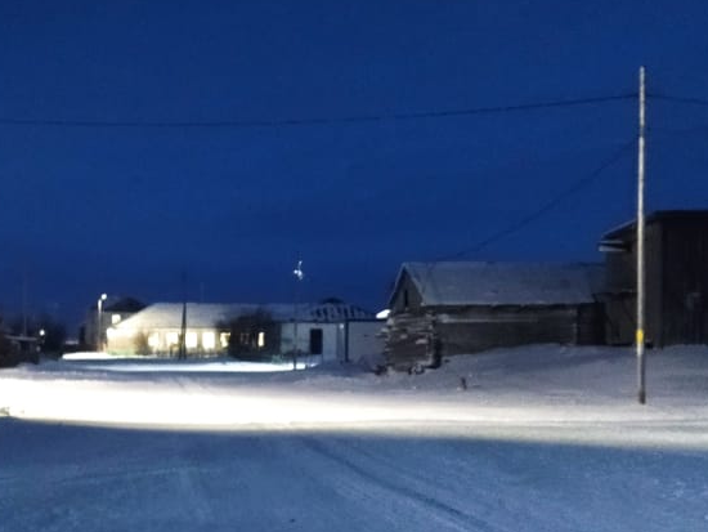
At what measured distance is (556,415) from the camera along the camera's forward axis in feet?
106

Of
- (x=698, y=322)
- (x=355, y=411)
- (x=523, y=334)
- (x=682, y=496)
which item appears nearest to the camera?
(x=682, y=496)

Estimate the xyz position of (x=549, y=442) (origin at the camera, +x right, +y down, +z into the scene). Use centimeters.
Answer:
(316, 289, 2175)

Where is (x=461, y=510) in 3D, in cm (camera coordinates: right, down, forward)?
(115, 261, 1410)

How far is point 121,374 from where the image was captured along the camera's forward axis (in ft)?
235

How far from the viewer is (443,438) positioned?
23.0 m

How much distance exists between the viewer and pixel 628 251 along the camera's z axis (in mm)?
60126

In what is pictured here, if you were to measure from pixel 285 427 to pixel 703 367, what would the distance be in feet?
73.5

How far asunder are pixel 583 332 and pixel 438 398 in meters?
27.2

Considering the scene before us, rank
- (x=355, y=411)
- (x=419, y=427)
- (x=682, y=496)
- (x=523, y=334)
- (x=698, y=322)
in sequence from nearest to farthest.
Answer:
(x=682, y=496)
(x=419, y=427)
(x=355, y=411)
(x=698, y=322)
(x=523, y=334)

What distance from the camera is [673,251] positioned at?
5350cm

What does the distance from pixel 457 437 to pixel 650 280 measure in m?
32.8

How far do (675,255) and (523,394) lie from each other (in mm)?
12772

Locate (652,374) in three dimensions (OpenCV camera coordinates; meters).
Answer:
(9.86, 3.67, 45.14)

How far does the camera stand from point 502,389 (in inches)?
1868

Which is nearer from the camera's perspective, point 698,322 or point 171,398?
point 171,398

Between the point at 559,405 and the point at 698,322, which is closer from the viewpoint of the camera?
the point at 559,405

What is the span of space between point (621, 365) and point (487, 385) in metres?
4.96

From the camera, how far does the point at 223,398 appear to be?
42514 millimetres

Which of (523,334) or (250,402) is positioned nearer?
(250,402)

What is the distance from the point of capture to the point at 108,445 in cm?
2232

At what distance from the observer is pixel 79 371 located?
75664mm

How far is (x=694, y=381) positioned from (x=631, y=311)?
18.6 m
